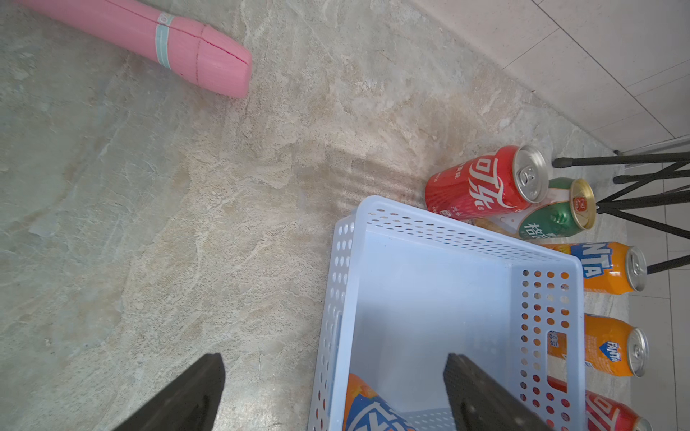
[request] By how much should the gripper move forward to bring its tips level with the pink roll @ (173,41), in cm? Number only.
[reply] 16.4
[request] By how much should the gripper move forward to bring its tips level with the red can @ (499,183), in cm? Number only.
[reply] 15.8
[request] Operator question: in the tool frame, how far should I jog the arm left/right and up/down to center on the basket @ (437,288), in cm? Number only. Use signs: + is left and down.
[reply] [-13.2, 11.9]
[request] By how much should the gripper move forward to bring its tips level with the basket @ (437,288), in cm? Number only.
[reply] 18.1
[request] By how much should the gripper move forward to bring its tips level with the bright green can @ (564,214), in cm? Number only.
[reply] 17.0
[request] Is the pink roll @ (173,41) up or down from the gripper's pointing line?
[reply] up
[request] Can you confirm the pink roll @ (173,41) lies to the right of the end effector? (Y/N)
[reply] N
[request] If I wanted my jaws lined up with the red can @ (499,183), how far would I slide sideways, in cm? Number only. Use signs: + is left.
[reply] -15.6
